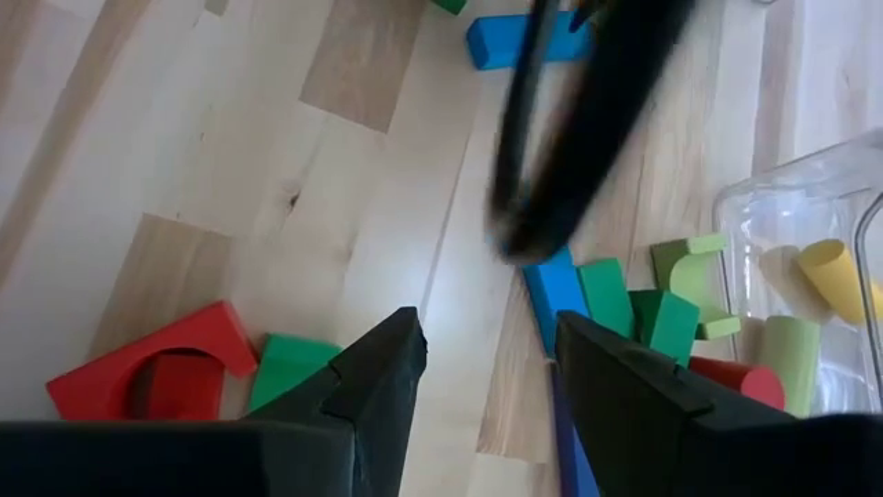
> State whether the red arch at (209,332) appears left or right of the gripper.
The red arch at (209,332)? left.
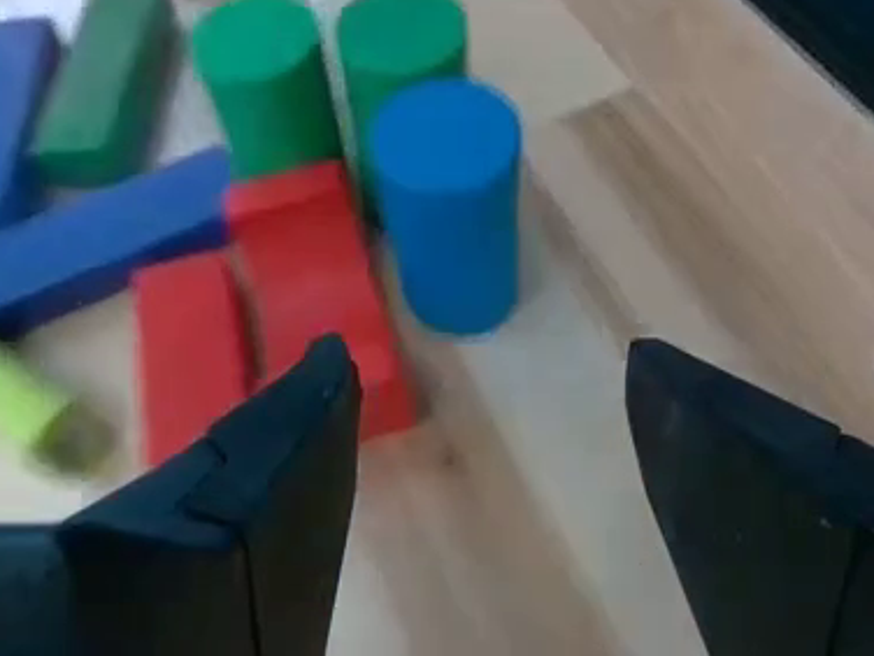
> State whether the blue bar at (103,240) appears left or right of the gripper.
The blue bar at (103,240)? left.
